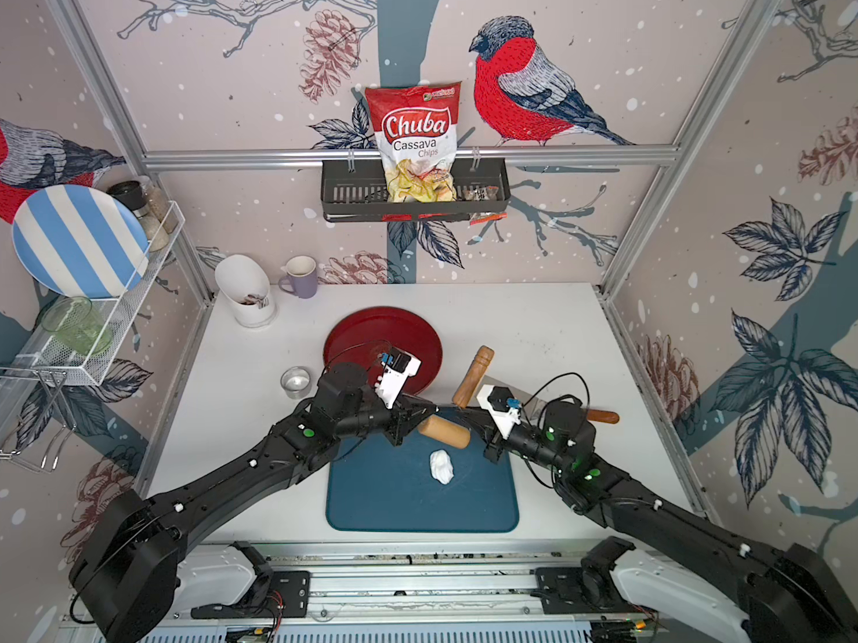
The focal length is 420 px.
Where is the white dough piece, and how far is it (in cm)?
(441, 467), 87.3 cm
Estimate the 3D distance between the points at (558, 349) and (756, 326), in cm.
40.3
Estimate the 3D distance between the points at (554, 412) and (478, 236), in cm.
66.3
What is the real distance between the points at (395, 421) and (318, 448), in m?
0.14
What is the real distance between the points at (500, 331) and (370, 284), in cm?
40.7
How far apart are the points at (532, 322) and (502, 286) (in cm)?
14.6
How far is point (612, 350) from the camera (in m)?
1.11
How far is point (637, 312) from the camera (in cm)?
114.4
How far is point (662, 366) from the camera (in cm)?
105.0
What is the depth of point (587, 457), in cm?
64.4
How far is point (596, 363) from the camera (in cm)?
107.5
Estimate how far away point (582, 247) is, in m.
1.21
